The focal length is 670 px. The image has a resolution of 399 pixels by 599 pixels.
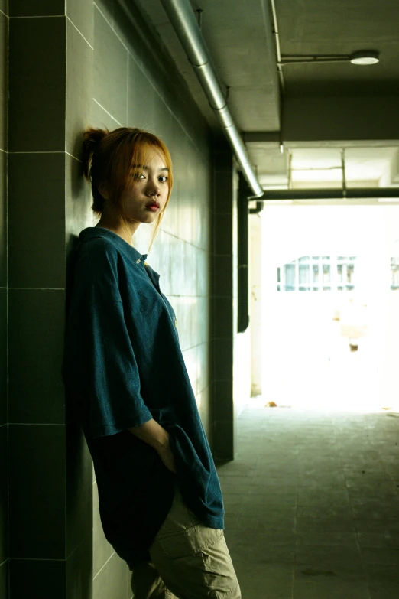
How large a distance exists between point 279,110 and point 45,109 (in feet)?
11.9

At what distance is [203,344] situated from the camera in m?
4.90

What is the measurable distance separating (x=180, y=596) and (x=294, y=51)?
144 inches

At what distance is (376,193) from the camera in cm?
625

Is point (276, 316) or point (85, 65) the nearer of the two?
point (85, 65)

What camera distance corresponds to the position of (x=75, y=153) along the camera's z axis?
5.11 feet

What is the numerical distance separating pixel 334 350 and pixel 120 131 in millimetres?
13817

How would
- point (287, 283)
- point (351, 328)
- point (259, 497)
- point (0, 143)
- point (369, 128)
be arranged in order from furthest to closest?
point (287, 283)
point (351, 328)
point (369, 128)
point (259, 497)
point (0, 143)

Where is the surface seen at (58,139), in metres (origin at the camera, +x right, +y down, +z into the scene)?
(-0.31, -0.36, 1.50)

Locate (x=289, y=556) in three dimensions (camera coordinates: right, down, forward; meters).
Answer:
(0.43, 1.24, 3.24)

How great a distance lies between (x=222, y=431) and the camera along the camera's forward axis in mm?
5391

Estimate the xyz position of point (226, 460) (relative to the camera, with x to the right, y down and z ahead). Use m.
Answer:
(0.21, 1.27, 5.27)

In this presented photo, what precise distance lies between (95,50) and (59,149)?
35.2 inches

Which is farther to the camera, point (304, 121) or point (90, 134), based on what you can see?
point (304, 121)

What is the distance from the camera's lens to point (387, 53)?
4.33m

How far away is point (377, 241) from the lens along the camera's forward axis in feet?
35.1

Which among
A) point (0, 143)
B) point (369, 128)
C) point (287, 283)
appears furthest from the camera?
point (287, 283)

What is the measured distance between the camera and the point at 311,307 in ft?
52.5

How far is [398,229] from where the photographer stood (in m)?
10.2

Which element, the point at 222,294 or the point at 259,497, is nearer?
the point at 259,497

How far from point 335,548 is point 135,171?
2479 millimetres

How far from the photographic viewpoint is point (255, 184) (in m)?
5.87

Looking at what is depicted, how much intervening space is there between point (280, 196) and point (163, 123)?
3.26 m
